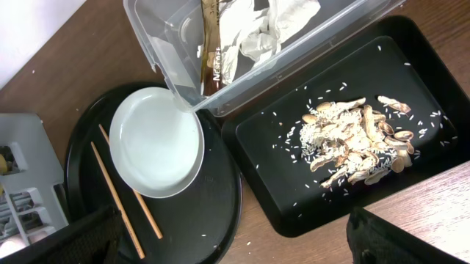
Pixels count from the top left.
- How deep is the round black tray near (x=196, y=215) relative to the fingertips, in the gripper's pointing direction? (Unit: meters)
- 0.233 m
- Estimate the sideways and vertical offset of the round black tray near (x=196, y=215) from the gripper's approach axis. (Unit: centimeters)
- left by 6.3 cm; down by 22.4 cm
